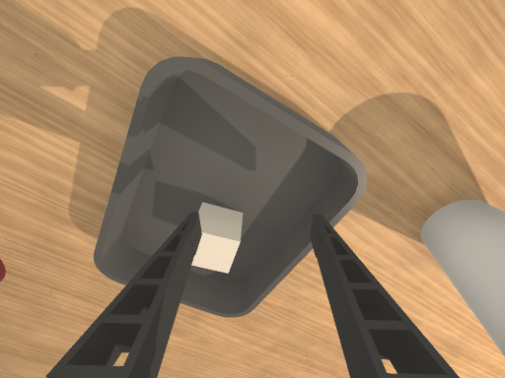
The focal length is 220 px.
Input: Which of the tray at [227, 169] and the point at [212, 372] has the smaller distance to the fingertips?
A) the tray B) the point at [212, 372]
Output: A
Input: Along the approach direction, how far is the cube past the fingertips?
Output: 0.8 centimeters
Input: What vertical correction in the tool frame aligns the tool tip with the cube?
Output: Down 1.9 centimeters
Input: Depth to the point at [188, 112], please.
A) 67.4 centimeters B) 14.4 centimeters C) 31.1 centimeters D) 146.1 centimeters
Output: B
